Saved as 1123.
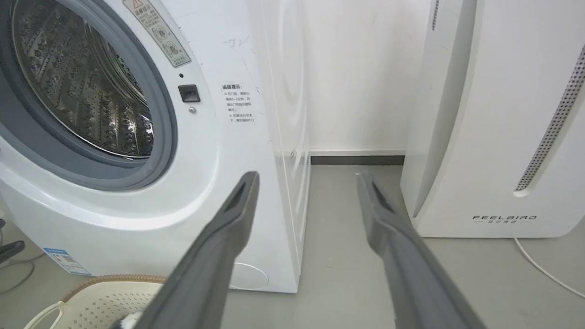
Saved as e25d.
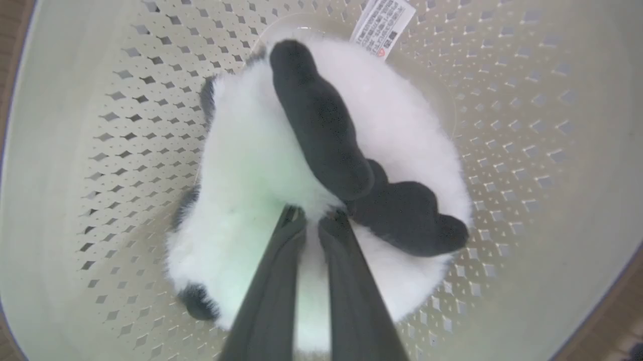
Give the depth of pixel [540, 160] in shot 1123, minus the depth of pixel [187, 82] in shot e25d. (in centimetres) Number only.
27.0
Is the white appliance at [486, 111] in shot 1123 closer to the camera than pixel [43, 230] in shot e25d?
No
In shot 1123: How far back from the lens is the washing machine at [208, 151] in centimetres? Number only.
36.7
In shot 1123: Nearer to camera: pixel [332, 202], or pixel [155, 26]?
pixel [155, 26]
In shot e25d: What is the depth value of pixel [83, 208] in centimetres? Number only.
14.9
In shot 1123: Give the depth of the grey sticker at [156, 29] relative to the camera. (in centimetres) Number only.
27.8
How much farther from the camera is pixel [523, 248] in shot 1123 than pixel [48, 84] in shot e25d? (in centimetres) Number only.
47.8
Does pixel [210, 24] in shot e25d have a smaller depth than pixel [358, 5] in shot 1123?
Yes
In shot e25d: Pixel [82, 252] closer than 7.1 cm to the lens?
No
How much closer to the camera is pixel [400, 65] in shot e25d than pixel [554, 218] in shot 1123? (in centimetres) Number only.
33.5
